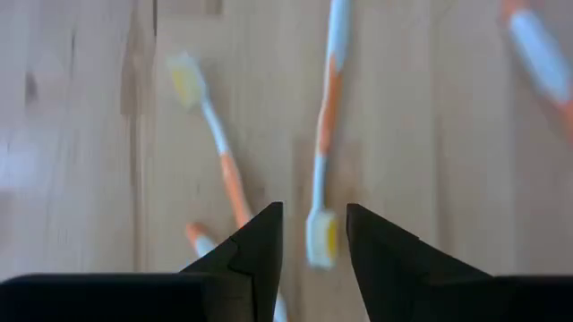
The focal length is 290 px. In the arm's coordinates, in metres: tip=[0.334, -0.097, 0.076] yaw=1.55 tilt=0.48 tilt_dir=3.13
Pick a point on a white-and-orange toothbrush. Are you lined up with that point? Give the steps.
White-and-orange toothbrush: at (320, 228)
Spot straight below the gripper: (306, 209)
Offset right in the image ≈ 0.007 m
Offset up in the image ≈ -0.010 m
Image right, in the arm's axes = (cos(yaw), sin(yaw)) = (cos(1.55), sin(1.55)) = (0.021, 1.000)
Image up, in the arm's axes = (-sin(yaw), cos(yaw)) = (-1.000, 0.021)
Move = offset right · image right + offset up · image up = 0.007 · (0.021, 1.000) + (-0.010) · (-1.000, 0.021) = (0.010, 0.007) m
Target = tip + move = (0.334, -0.097) + (0.010, 0.007) = (0.344, -0.090) m
Distance to move = √(0.010² + 0.007²) = 0.012 m
Lined up (within 0.02 m)? 0.012 < 0.02, so yes
